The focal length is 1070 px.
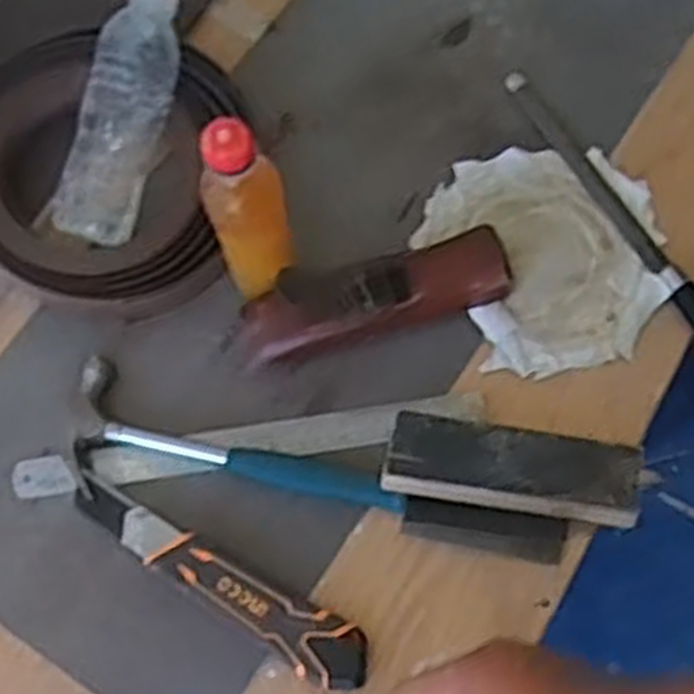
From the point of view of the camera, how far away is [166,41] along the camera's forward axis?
2.719 ft

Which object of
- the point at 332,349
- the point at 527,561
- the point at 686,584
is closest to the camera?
the point at 527,561

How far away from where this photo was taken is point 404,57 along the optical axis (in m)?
0.892

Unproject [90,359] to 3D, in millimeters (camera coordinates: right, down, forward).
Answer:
(-179, 11, 780)

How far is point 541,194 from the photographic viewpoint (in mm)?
816

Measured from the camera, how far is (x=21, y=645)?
0.725m

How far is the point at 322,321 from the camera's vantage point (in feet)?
2.497

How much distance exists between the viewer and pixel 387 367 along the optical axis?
786mm

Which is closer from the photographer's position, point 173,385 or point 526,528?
point 526,528

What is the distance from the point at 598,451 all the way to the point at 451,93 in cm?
32.2

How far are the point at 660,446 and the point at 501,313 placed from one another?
2.090ft

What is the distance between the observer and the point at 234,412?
78.8 centimetres

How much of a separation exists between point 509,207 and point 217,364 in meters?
0.246

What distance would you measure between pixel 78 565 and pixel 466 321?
323mm

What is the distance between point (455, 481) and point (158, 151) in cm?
33.3

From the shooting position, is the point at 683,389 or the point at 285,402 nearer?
the point at 285,402

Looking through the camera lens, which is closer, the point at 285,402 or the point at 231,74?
the point at 285,402

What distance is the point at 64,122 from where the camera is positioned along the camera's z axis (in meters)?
0.832

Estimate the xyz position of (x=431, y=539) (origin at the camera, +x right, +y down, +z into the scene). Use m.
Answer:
(0.058, 0.132, 0.721)

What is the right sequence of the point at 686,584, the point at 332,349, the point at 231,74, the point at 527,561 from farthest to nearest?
1. the point at 686,584
2. the point at 231,74
3. the point at 332,349
4. the point at 527,561

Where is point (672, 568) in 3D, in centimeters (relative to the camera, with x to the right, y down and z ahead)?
(41.1, 27.8, 129.1)

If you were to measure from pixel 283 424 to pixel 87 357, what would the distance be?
147mm

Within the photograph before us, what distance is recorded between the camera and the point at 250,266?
735 mm
